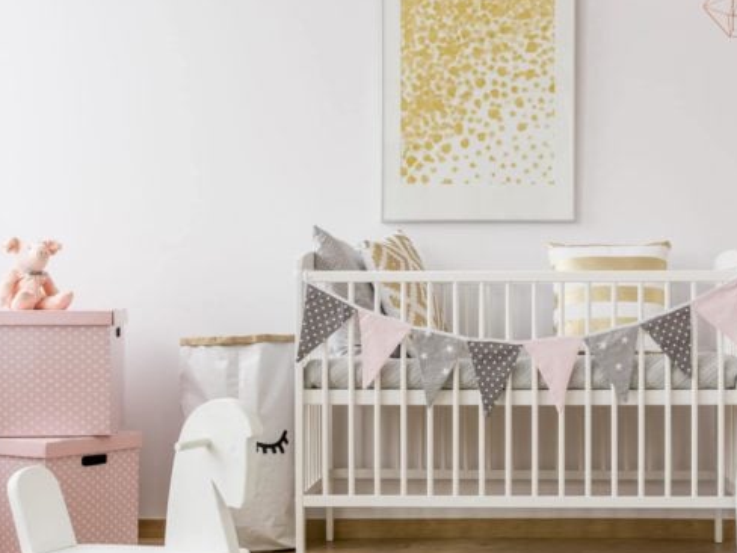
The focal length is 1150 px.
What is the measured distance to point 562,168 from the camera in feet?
10.6

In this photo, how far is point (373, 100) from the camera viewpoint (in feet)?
10.9

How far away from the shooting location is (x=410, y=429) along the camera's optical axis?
330 cm

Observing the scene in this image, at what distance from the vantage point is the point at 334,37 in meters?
3.34

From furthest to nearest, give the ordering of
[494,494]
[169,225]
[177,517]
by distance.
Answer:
[169,225], [494,494], [177,517]

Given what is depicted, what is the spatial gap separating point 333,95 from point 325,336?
0.85m

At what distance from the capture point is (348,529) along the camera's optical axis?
10.8 feet

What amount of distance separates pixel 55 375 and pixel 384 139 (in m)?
1.09

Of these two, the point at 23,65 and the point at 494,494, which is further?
the point at 23,65

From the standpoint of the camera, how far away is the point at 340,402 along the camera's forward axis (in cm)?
280

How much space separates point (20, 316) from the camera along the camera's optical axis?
2998 millimetres

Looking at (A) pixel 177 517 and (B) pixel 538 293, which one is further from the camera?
(B) pixel 538 293

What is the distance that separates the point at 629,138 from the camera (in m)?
3.22

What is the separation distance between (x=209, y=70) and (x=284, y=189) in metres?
0.40

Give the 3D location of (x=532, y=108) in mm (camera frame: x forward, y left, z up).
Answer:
(3234, -463, 474)

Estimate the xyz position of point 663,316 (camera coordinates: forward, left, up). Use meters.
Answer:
(2.64, -0.69, -0.09)

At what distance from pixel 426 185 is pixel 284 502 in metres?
0.96

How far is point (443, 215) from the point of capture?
10.7 feet

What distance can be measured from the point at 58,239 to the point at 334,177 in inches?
32.0

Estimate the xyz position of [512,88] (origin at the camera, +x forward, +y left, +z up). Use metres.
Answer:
(3.24, -0.41, 0.53)

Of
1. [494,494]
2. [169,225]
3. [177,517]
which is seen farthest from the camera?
[169,225]

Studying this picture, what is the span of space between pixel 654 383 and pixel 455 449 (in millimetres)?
507
